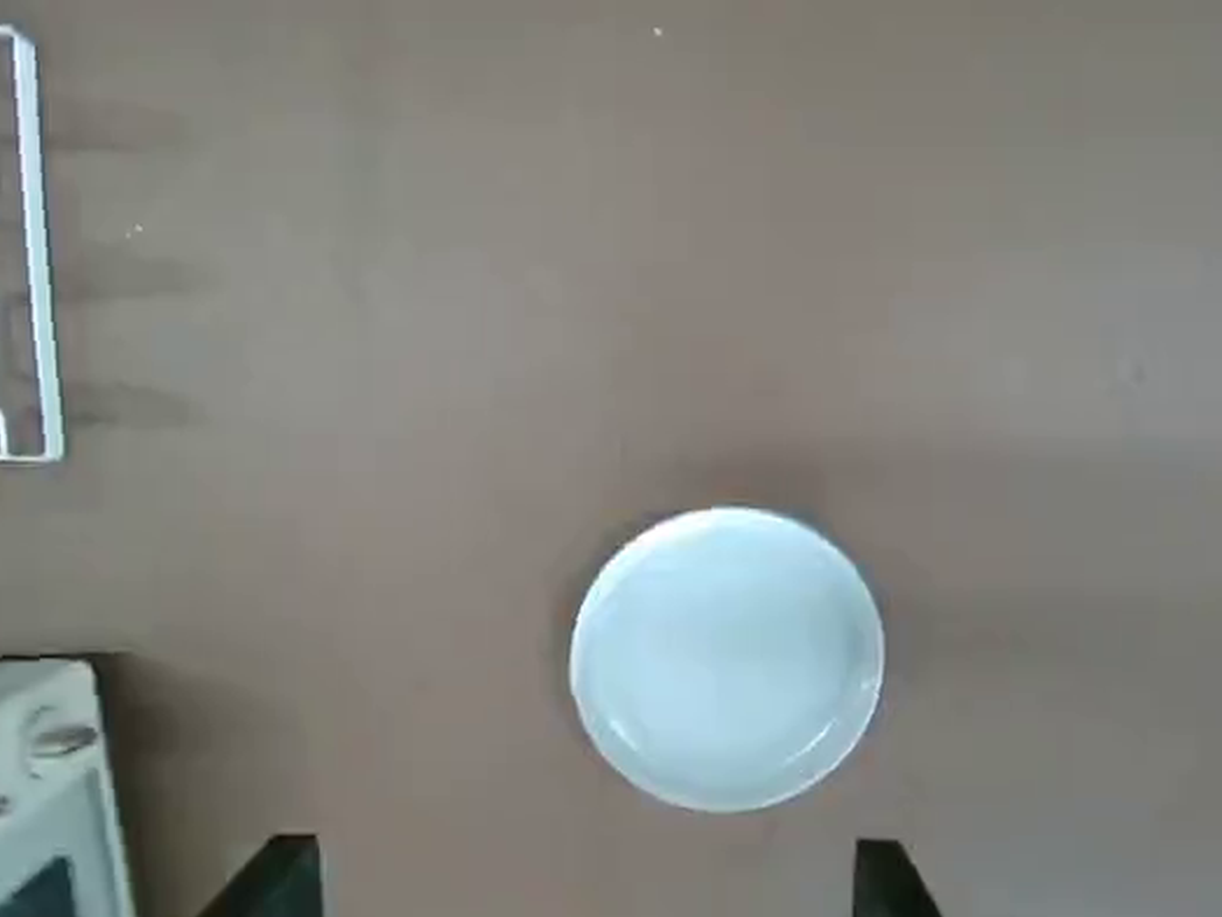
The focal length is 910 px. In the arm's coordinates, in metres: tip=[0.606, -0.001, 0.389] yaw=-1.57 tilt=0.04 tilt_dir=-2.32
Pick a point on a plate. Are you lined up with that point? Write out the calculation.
Plate: pixel (726, 649)
Spot straight below the gripper: (620, 549)
Error right in the picture ≈ 0.063 m
Error up in the picture ≈ -0.062 m
Picture right, in the arm's axes = (cos(yaw), sin(yaw)) = (cos(-1.57), sin(-1.57)) = (0.001, -1.000)
Picture up, in the arm's axes = (-sin(yaw), cos(yaw)) = (1.000, 0.001)
Move = error right × picture right + error up × picture up = 0.063 × (0.001, -1.000) + (-0.062) × (1.000, 0.001) = (-0.062, -0.063) m
New position = tip + move = (0.606, -0.001) + (-0.062, -0.063) = (0.544, -0.064) m
Length of the move = √((-0.062)² + (-0.063)²) = 0.088 m
Lined up (within 0.02 m)? 0.088 ≥ 0.02, so no
